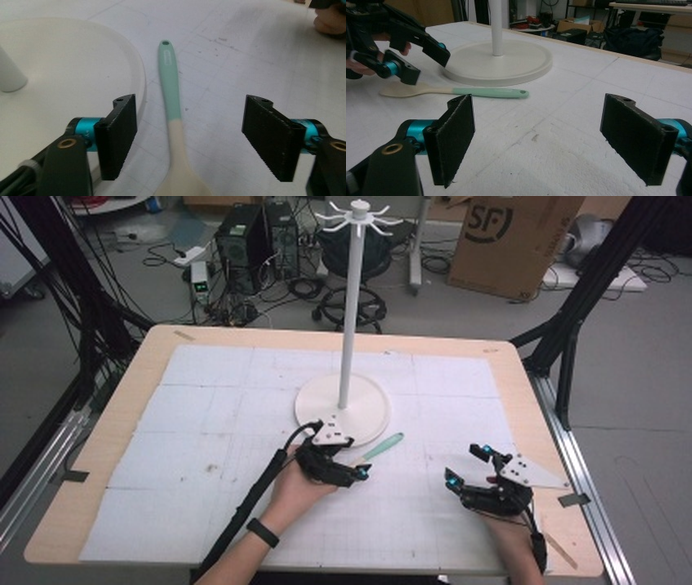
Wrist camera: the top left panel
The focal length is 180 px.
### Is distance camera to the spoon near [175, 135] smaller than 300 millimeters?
yes

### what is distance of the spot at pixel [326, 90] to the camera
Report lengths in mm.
Roughly 177 millimeters from the viewpoint.

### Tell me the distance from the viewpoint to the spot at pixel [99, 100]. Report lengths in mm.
I'd say 137 millimeters.

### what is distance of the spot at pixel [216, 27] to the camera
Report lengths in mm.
About 236 millimeters from the camera.

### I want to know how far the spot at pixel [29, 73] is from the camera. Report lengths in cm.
Around 14.8 centimeters.

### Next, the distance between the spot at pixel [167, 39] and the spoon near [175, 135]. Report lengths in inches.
Approximately 5.0 inches.

